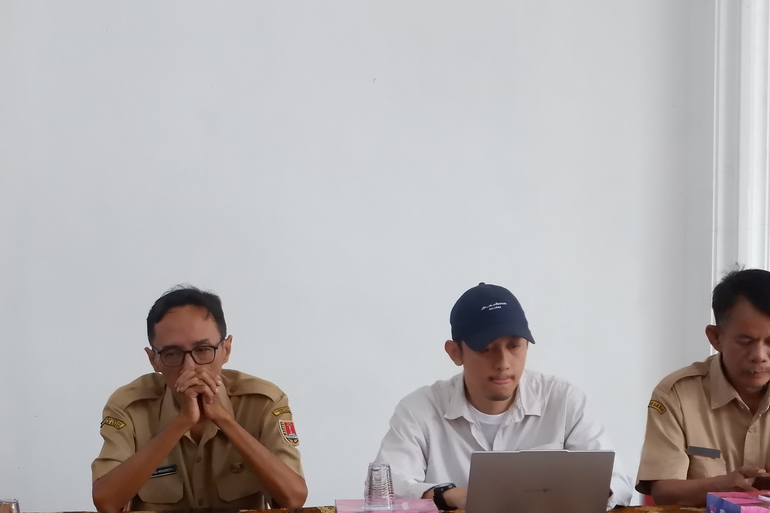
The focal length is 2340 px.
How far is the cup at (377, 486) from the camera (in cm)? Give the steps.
Edge pixels: (380, 462), (378, 511)
Real size ≈ 10.1 cm
Size in pixels = sqrt((380 - 378)^2 + (511 - 462)^2) = 49 px
Distance from the camera = focal length * real size / size in pixels = 2340 * 10.1 / 49 = 482.3 cm
